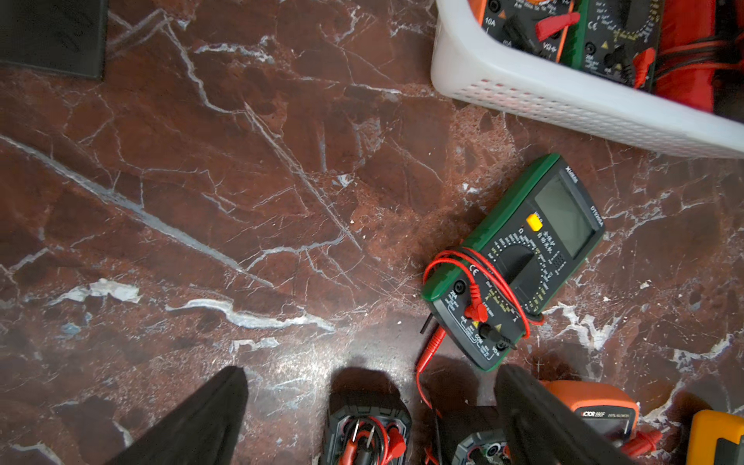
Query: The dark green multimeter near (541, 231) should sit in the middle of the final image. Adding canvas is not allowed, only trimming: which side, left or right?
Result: left
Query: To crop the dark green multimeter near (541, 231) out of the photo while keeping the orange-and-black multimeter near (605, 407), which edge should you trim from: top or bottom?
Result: top
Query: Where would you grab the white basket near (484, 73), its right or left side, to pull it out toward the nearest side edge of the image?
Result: right
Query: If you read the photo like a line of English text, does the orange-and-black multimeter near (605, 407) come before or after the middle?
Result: after
